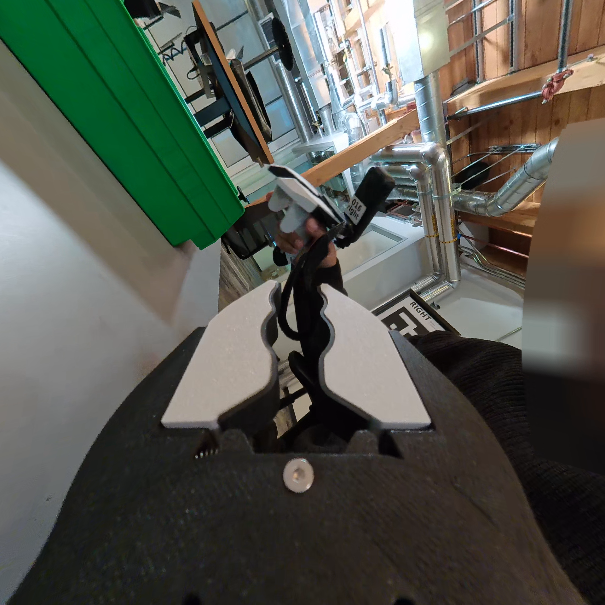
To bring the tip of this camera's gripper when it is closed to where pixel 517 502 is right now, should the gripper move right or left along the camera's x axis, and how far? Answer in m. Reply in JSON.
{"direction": "right", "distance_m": 0.044}

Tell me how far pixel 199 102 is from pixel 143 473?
6.083 m

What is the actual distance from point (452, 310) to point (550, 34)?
2421 millimetres

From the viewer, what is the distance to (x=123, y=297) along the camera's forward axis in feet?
0.594

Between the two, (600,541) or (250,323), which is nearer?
(250,323)

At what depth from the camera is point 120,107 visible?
242mm

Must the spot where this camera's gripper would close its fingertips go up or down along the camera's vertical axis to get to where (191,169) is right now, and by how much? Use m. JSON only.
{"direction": "up", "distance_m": 0.136}

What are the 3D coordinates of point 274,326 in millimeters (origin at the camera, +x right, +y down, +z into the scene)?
(-12, 10, 105)

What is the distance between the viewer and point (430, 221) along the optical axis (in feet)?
9.468

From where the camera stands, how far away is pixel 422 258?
135.49 inches

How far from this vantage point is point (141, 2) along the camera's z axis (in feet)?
7.251

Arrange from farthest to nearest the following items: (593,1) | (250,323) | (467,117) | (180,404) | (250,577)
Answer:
(467,117) → (593,1) → (250,323) → (180,404) → (250,577)

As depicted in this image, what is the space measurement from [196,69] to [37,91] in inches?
75.37

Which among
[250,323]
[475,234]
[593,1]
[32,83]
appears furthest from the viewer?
[475,234]

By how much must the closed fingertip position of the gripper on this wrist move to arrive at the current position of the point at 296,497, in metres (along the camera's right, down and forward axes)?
(0.000, 0.045, -0.098)

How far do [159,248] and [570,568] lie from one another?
1.408 ft

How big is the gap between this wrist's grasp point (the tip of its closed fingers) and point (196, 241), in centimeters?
22.7

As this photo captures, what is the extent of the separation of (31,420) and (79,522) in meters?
0.077

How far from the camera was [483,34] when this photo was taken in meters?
2.124

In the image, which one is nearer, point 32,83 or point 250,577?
point 250,577

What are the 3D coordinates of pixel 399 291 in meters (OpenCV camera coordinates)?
(1.368, -0.153, 3.583)

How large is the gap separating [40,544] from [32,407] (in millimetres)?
45

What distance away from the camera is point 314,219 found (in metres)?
0.333

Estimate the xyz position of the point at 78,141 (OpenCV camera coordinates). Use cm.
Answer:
(-21.3, -15.3, 24.1)

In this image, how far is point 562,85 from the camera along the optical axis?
1.633m

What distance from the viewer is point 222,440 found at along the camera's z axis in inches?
2.32

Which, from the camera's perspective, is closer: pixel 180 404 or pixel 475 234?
pixel 180 404
